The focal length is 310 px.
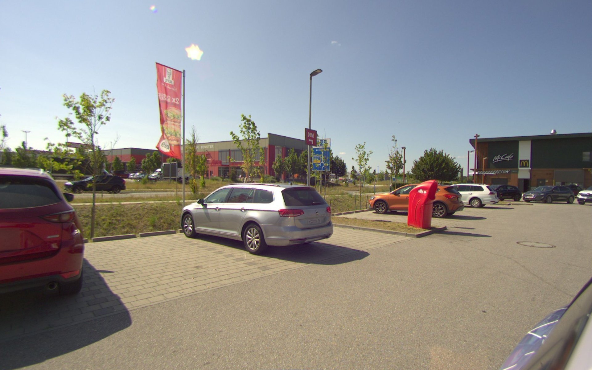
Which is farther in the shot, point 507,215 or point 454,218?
point 507,215

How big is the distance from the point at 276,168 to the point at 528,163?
4502cm

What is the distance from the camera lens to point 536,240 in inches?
312

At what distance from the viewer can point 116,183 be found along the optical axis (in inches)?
1119

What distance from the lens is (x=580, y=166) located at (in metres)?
48.6

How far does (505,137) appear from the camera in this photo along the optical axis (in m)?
52.6

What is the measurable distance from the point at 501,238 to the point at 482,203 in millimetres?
12218

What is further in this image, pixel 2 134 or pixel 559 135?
pixel 559 135

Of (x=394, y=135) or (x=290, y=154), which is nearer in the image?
(x=394, y=135)

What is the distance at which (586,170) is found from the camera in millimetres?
47285

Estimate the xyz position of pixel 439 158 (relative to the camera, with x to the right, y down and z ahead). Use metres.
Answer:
(22.30, -3.26, 46.14)

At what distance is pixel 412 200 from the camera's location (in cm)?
973

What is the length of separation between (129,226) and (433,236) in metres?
12.6

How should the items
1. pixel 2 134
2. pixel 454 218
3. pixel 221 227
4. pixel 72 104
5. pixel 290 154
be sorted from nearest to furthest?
pixel 221 227
pixel 72 104
pixel 454 218
pixel 2 134
pixel 290 154

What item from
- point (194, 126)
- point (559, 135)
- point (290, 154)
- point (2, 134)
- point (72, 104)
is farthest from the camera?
point (290, 154)

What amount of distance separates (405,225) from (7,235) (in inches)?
367

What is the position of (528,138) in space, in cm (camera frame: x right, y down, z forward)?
(4031, -697, 5224)

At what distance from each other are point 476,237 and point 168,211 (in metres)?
13.7

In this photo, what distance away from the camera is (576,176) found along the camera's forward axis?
4798cm

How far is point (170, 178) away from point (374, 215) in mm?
42520

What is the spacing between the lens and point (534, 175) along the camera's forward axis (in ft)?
170

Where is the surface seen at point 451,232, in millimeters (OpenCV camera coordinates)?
(4870, 1486, 9323)

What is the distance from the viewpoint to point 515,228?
9.96m
